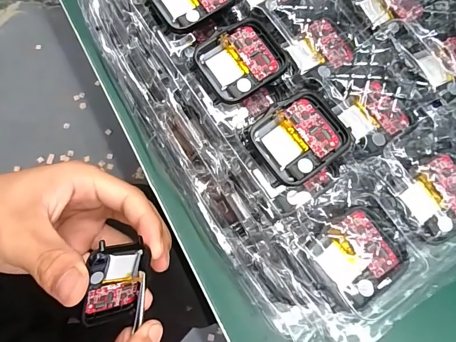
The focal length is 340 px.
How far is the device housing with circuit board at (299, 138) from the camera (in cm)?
17.3
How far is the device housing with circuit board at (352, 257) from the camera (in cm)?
16.3
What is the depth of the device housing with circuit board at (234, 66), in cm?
18.0
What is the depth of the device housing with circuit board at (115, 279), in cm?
18.9
